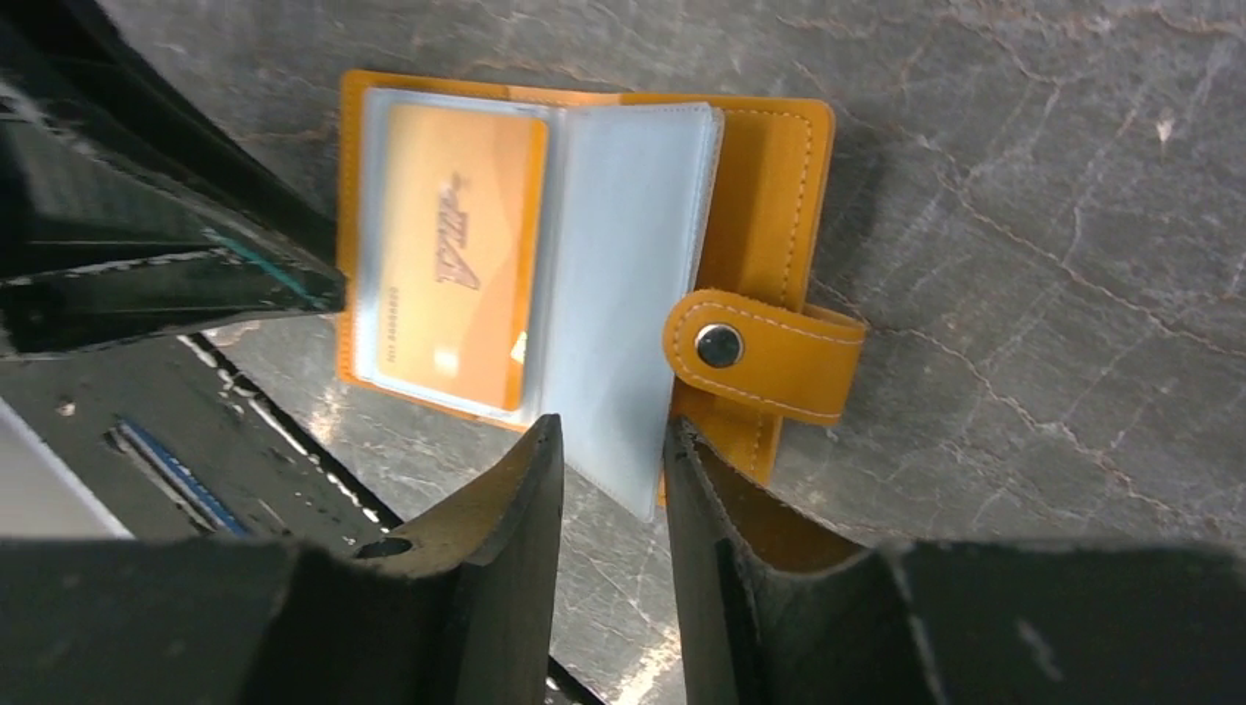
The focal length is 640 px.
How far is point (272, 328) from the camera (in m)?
0.244
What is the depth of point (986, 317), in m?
0.150
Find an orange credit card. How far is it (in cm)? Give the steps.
Location: (465, 154)
Edge pixels: (441, 390), (469, 110)
Size in pixels = sqrt((469 - 441)^2 + (390 - 110)^2) = 281 px
Actual size ≈ 8.4 cm
Depth = focal length * actual size / size in pixels = 640 * 8.4 / 281 = 19.1 cm
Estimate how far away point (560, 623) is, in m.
0.219
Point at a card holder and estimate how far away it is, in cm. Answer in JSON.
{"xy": [625, 187], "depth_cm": 15.3}
